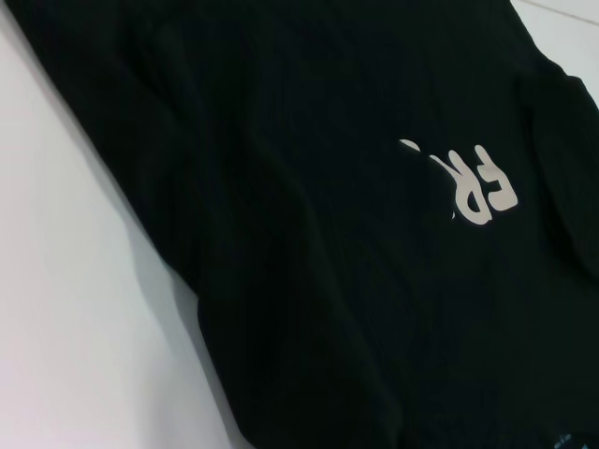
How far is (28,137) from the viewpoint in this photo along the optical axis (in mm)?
204

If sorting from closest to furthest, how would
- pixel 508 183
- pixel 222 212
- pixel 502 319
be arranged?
pixel 222 212 → pixel 502 319 → pixel 508 183

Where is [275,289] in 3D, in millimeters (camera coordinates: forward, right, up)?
(207, -6, -22)

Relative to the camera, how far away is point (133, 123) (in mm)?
223

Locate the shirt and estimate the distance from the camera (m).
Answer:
(327,281), 0.206 m

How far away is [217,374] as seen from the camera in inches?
8.11

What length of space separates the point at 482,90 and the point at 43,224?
33.5cm

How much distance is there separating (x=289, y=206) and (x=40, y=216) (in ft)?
0.288

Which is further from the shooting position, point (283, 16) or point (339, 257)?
point (283, 16)

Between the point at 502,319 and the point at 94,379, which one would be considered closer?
the point at 94,379

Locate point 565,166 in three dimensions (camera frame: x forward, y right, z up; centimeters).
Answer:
(43.5, 20.6, 4.6)

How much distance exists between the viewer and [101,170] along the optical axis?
0.707 feet

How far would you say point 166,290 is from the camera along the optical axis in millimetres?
209

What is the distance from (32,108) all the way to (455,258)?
0.708 ft

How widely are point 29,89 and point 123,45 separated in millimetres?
42

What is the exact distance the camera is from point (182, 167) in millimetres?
222

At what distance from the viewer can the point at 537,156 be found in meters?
0.423

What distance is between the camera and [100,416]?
0.177 metres
